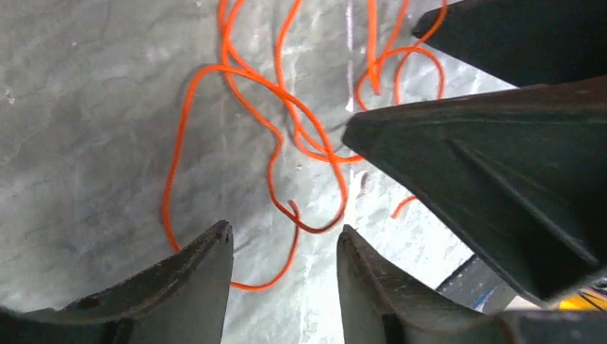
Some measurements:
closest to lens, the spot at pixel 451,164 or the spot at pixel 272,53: The spot at pixel 451,164.
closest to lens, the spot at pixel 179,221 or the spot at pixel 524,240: The spot at pixel 524,240.
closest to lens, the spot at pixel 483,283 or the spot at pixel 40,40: The spot at pixel 40,40.
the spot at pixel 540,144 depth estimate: 0.10 metres.
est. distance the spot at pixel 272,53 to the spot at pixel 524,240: 0.10 metres.
